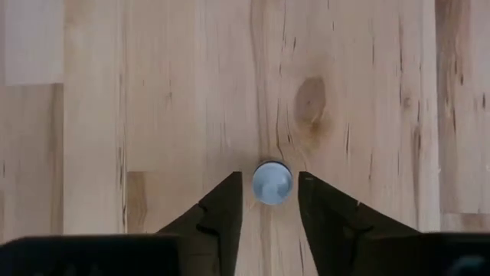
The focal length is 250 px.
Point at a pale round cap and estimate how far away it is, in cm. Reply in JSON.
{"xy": [272, 182], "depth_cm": 9.8}
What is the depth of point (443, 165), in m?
0.128
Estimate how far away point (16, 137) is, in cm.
16.1
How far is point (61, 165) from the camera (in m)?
0.156
